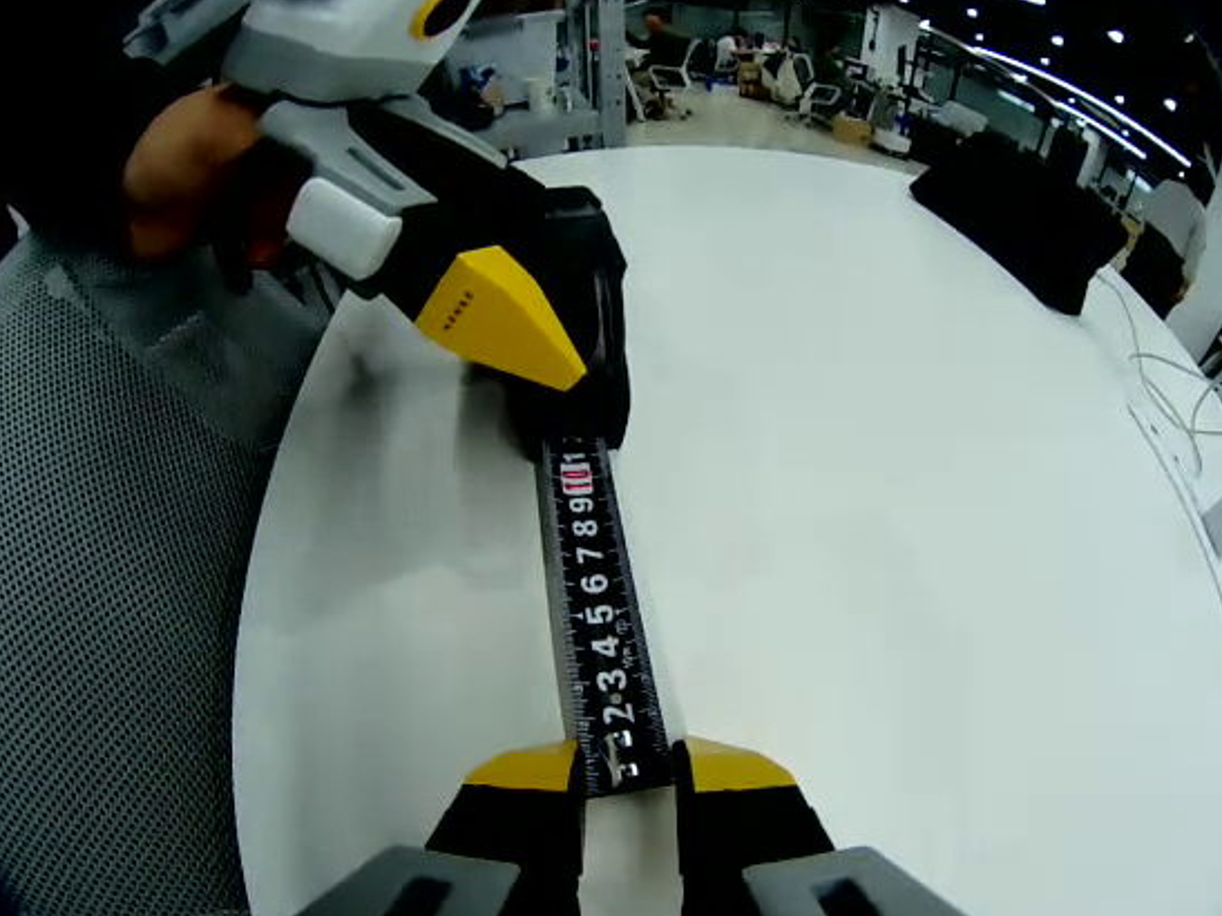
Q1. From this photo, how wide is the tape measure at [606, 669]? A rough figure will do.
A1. The tape measure at [606, 669]: about 2 centimetres.

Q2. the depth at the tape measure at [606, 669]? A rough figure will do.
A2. 12 centimetres from the camera.

